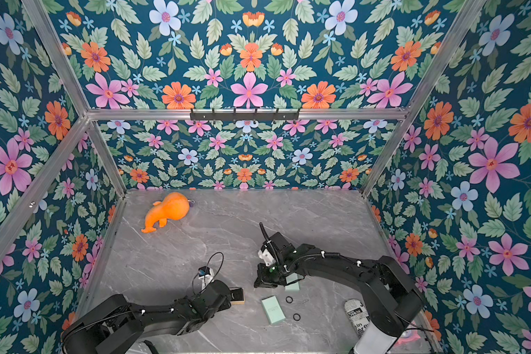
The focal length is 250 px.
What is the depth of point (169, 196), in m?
1.095
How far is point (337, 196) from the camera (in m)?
1.207
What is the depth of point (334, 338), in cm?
82.0
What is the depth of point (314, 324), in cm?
84.7
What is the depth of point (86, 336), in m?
0.446
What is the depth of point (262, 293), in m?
0.916
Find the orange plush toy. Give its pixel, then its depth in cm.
(175, 206), 108.3 cm
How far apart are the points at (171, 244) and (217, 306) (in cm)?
41.7
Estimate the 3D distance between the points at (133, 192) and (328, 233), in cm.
92.2
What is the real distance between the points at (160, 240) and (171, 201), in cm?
17.0
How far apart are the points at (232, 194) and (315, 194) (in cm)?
40.0
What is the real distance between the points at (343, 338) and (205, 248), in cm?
57.3
